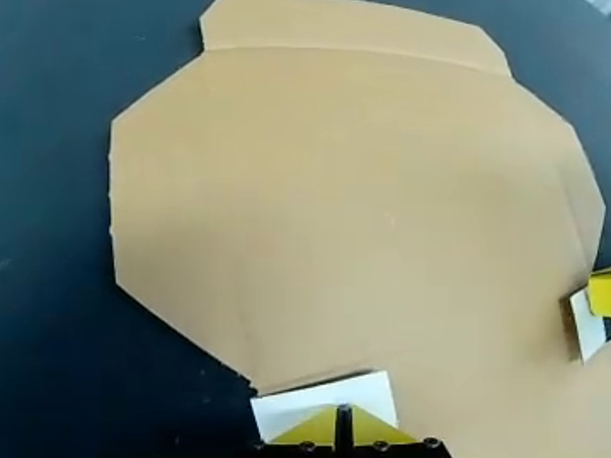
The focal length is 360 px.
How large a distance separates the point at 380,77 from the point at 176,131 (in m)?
0.096

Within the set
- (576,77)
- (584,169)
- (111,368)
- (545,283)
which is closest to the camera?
(111,368)

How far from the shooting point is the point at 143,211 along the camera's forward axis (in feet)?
0.377

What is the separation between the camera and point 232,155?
0.129 meters

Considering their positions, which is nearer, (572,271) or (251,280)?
(251,280)

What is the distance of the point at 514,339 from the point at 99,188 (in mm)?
178

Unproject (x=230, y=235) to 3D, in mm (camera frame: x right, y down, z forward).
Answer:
(-25, 2, 119)

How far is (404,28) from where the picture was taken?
0.591ft

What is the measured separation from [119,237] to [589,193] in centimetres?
24.9

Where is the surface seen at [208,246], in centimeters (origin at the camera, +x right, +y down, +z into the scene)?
(-3.2, 0.5, 11.6)

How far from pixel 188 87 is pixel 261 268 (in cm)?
8.1

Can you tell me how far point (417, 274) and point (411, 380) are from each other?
3.9cm

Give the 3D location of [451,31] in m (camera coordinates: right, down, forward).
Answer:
(0.088, -0.131, 0.192)

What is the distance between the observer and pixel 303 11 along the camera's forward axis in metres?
0.166

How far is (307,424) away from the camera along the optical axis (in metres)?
0.090

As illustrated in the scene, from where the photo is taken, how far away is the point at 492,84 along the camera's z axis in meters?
0.183

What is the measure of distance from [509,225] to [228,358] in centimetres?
13.4

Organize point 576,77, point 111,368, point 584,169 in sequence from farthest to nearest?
point 576,77 → point 584,169 → point 111,368

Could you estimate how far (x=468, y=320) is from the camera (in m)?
0.128

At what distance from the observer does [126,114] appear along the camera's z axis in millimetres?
126

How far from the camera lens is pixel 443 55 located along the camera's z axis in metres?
0.180

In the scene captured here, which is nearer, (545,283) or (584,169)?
(545,283)

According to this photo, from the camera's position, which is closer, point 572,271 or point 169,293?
point 169,293
